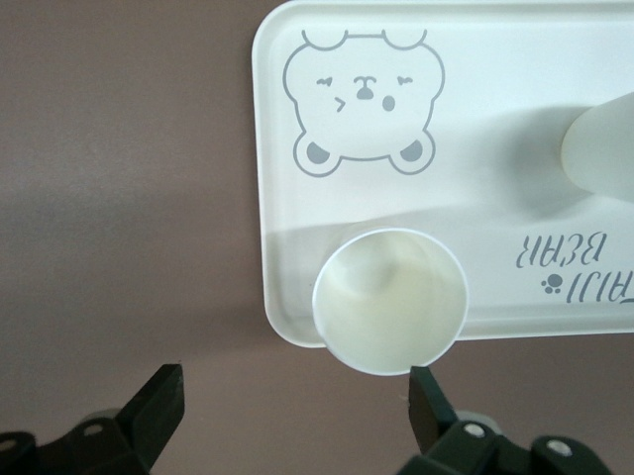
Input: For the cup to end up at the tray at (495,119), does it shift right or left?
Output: right
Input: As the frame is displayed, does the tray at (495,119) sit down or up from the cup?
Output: up
